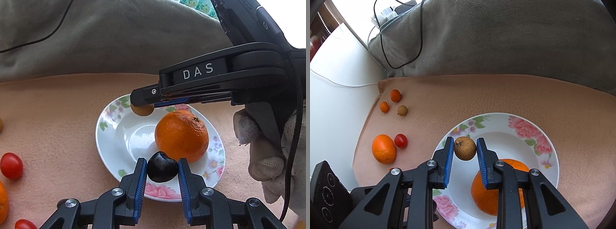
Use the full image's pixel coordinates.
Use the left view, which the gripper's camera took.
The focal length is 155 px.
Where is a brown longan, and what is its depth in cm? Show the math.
Location: (142, 109)
Edge pixels: (131, 109), (153, 110)
Apparent size = √((153 − 131)² + (110 − 109)²) = 22 px
Real size ≈ 2.5 cm
Distance = focal length × real size ÷ apparent size = 155 × 2.5 ÷ 22 = 17.6 cm
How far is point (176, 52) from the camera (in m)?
0.319
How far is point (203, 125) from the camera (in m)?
0.195
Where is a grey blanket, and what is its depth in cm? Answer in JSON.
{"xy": [77, 31], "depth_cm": 19.2}
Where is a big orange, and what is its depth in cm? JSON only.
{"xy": [181, 139], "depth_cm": 17.7}
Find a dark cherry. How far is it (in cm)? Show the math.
Location: (161, 167)
Edge pixels: (148, 159), (173, 178)
Apparent size = √((173 − 148)² + (178 − 159)²) = 31 px
Real size ≈ 2.4 cm
Distance = focal length × real size ÷ apparent size = 155 × 2.4 ÷ 31 = 12.0 cm
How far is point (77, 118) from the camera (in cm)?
20.7
